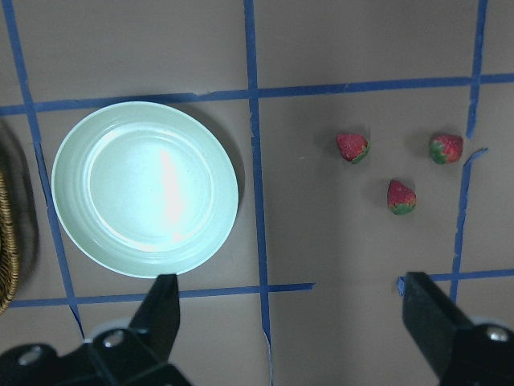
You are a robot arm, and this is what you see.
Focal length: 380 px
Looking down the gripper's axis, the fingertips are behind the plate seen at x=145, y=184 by 26 cm.
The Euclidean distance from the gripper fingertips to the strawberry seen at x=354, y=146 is 26 cm.
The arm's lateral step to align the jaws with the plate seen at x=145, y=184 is 15 cm left.
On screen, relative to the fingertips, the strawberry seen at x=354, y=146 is higher.
